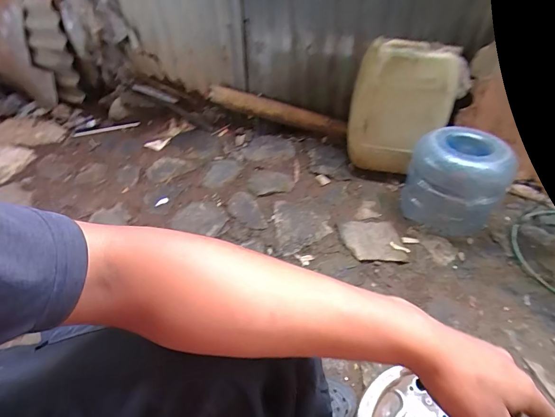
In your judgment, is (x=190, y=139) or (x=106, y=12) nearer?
(x=106, y=12)

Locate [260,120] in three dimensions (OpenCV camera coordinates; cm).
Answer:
(-6.7, -34.2, 130.5)

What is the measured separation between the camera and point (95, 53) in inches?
45.19

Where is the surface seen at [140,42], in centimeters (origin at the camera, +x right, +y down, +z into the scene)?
(-46.8, -56.7, 114.4)

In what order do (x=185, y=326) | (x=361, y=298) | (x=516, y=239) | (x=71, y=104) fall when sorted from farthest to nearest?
(x=71, y=104) > (x=516, y=239) > (x=361, y=298) > (x=185, y=326)

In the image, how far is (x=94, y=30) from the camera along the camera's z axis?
3.807 feet

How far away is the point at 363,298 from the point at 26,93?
62.05 inches

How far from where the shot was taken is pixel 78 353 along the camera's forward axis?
30.9cm

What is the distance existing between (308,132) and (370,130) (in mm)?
309

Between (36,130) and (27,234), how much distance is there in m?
1.412

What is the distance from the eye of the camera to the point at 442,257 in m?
0.928

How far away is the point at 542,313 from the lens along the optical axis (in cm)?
81.6

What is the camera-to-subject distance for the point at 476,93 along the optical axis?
106.8 centimetres

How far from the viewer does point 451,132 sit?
0.950m

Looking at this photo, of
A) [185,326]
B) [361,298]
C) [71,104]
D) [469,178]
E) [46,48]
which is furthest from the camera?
[71,104]

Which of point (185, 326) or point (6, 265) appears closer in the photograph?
point (6, 265)

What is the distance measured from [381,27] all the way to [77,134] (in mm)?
1198

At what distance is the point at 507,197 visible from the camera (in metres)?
1.100

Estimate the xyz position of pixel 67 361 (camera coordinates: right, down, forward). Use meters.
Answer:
(-0.192, 0.139, 0.306)

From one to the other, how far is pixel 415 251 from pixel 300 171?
0.463 meters

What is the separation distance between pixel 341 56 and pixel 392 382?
1098 millimetres

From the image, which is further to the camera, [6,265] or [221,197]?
[221,197]

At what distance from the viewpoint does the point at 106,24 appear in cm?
112.2
